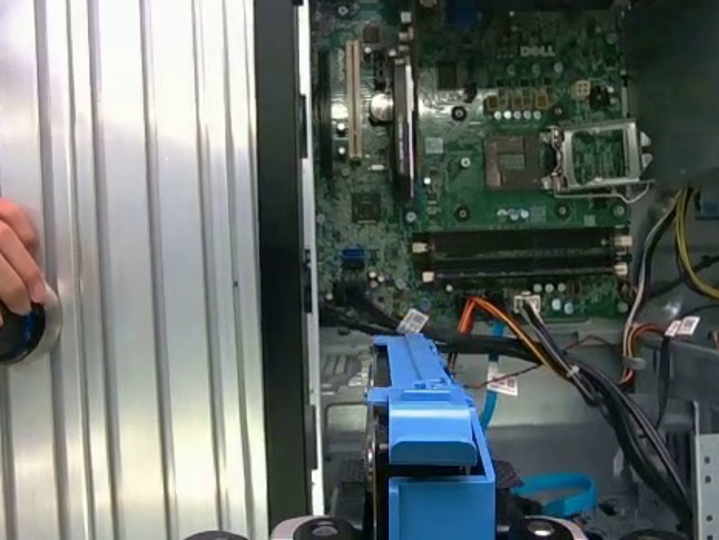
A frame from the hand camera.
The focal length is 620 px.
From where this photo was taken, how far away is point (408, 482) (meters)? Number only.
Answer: 0.12
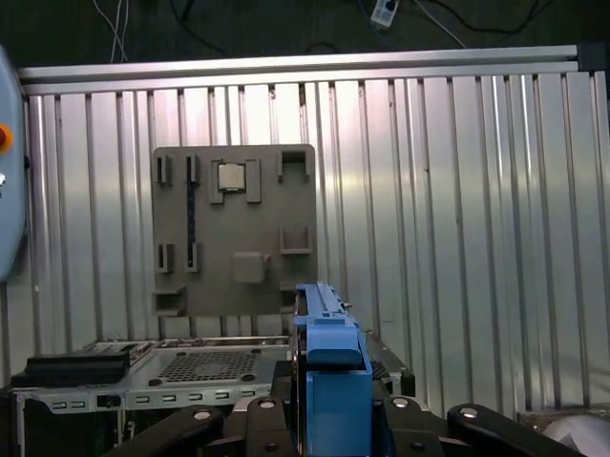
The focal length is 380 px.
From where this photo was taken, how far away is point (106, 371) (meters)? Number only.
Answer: 0.34
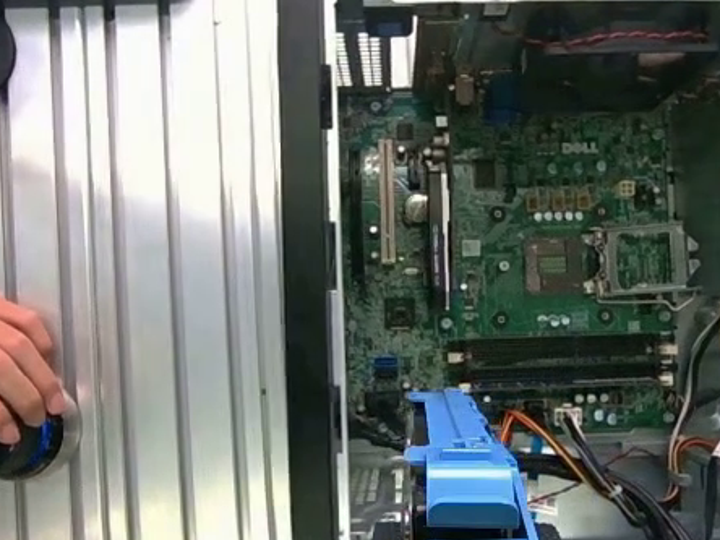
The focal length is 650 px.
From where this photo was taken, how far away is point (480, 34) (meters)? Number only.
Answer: 0.35
